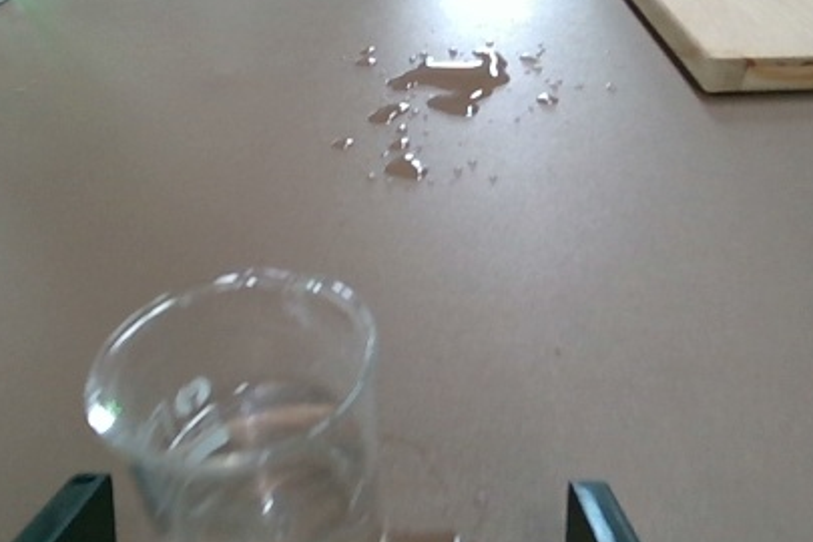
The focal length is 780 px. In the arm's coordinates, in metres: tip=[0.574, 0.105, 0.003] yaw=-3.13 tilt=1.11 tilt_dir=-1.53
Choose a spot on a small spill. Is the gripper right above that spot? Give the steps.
Small spill: pixel (390, 111)
Where the gripper would land: (352, 525)
Offset right in the picture ~ 0.009 m
Offset up in the picture ~ 0.214 m
Picture right, in the arm's axes = (cos(yaw), sin(yaw)) = (cos(-3.13), sin(-3.13)) = (-1.000, -0.012)
Picture up, in the arm's axes = (-sin(yaw), cos(yaw)) = (0.012, -1.000)
Move = offset right * picture right + offset up * picture up = 0.009 * (-1.000, -0.012) + 0.214 * (0.012, -1.000) = (-0.006, -0.214) m
Goal = tip + move = (0.574, 0.105) + (-0.006, -0.214) = (0.568, -0.109) m
Distance to move = sqrt((-0.006)**2 + (-0.214)**2) = 0.214 m
Lined up (within 0.02 m)? 0.214 >= 0.02, so no
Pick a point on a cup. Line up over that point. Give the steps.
Cup: pixel (229, 390)
Where the gripper would land: (352, 525)
Offset right in the picture ~ -0.034 m
Offset up in the picture ~ 0.043 m
Picture right, in the arm's axes = (cos(yaw), sin(yaw)) = (cos(-3.13), sin(-3.13)) = (-1.000, -0.012)
Picture up, in the arm's axes = (-sin(yaw), cos(yaw)) = (0.012, -1.000)
Move = offset right * picture right + offset up * picture up = -0.034 * (-1.000, -0.012) + 0.043 * (0.012, -1.000) = (0.035, -0.043) m
Goal = tip + move = (0.574, 0.105) + (0.035, -0.043) = (0.609, 0.062) m
Distance to move = sqrt(0.035**2 + (-0.043)**2) = 0.055 m
Lined up before moving (within 0.02 m)? 0.055 >= 0.02, so no
